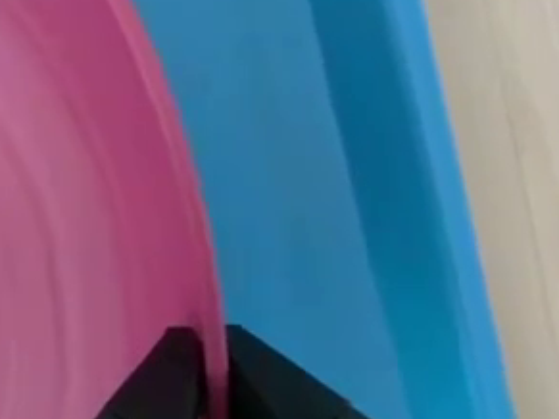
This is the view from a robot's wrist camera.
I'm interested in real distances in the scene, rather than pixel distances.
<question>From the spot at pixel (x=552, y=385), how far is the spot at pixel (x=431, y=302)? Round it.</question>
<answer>around 5 centimeters</answer>
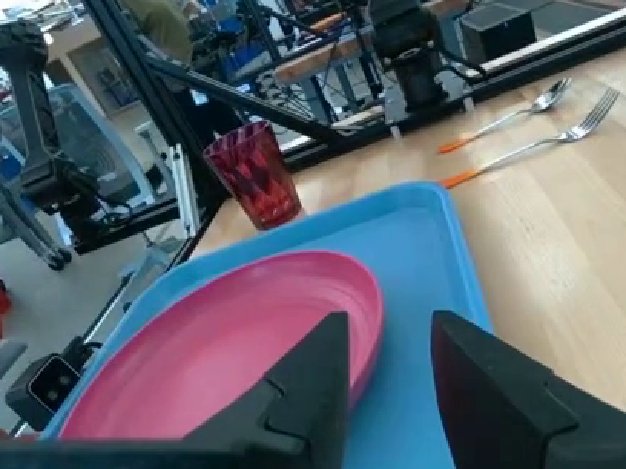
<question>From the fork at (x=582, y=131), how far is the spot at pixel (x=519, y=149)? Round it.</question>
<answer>around 6 centimeters</answer>
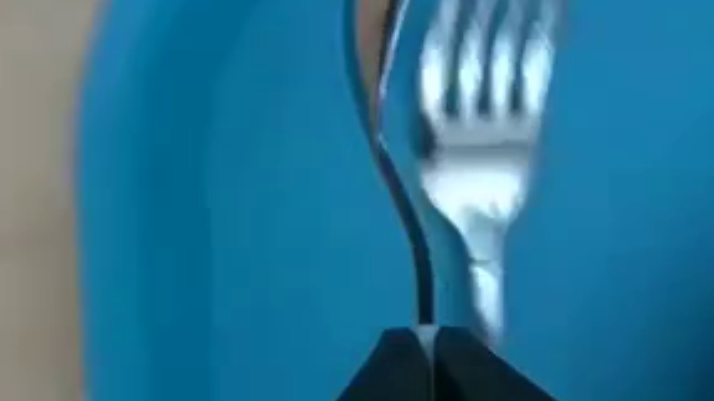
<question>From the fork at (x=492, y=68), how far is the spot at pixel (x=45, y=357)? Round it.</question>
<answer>around 11 centimeters</answer>
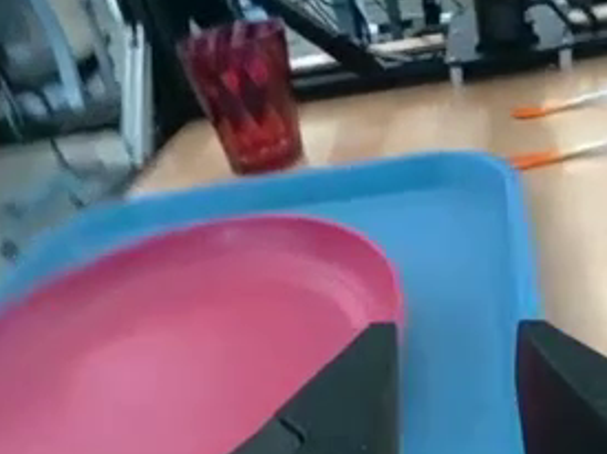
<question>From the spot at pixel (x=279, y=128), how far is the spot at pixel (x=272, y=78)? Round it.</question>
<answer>around 4 centimeters</answer>
